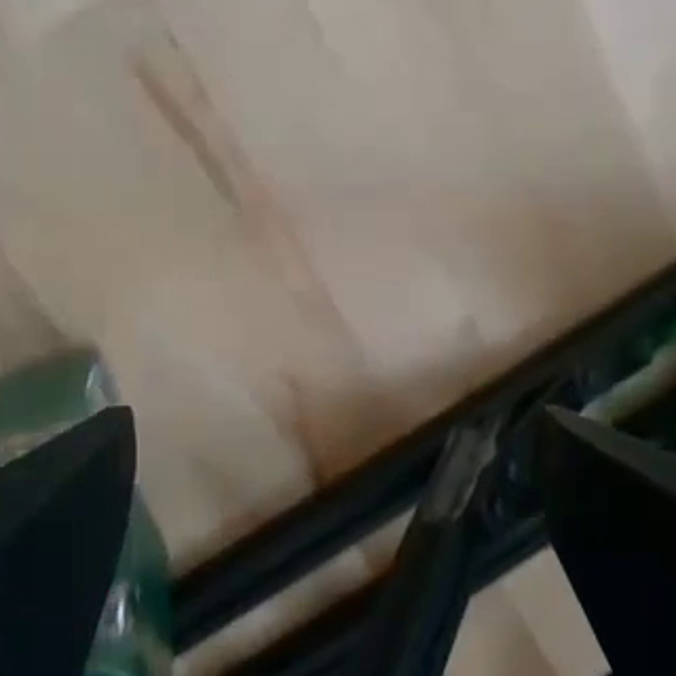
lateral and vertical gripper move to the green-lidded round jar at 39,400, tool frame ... Left 8.8 cm and down 4.6 cm.
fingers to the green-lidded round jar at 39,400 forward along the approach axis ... 10.4 cm.
